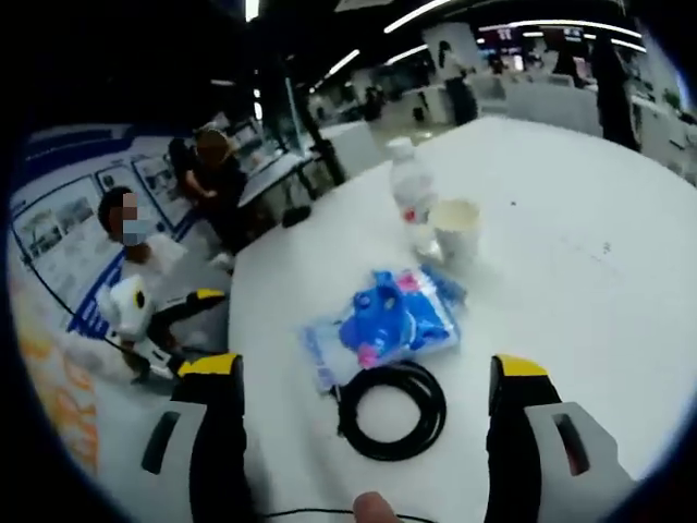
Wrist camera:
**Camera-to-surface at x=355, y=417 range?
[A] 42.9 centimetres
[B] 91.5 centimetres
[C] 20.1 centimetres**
[C]

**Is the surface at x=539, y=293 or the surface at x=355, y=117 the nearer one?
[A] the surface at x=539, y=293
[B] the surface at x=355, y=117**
[A]

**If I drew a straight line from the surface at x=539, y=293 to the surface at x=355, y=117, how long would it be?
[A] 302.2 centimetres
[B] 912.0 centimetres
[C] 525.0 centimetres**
[C]

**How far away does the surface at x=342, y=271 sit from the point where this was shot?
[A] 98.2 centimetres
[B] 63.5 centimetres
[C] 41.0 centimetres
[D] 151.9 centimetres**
[C]

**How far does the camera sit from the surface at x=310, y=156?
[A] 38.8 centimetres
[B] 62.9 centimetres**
[B]

